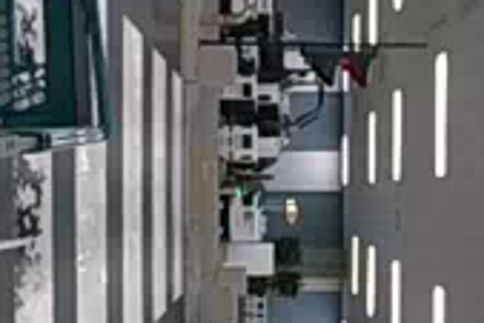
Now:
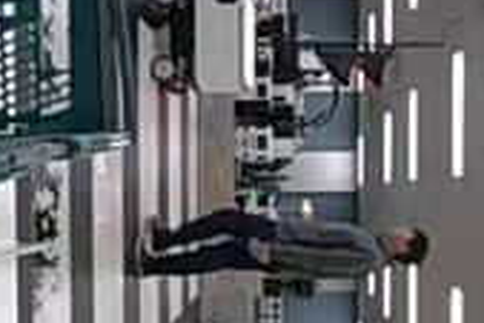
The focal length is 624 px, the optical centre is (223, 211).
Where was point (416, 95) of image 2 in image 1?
[400, 95]
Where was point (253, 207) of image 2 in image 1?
[238, 206]
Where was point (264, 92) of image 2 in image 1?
[249, 92]
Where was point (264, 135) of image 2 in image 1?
[249, 134]
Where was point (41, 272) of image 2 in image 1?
[23, 271]
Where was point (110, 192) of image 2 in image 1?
[94, 191]
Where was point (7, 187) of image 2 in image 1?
out of view
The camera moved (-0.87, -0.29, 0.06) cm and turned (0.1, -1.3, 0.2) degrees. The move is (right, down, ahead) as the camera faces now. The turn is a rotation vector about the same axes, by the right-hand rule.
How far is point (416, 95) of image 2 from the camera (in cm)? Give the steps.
Match in image 1: (400, 95)
Lens distortion: small
With the camera's turn undone = (400, 95) rotated by (-0.1, 1.3, -0.2) degrees = (415, 95)
Parallax in x = 415 − 416 = -1 px, too small to triangulate
Estimated depth ≈ 834.5 cm
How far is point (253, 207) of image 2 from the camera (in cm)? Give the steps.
Match in image 1: (238, 206)
Lens distortion: small
With the camera's turn undone = (238, 206) rotated by (-0.1, 1.3, -0.2) degrees = (252, 207)
Parallax in x = 252 − 253 = -1 px, too small to triangulate
Estimated depth ≈ 943.8 cm
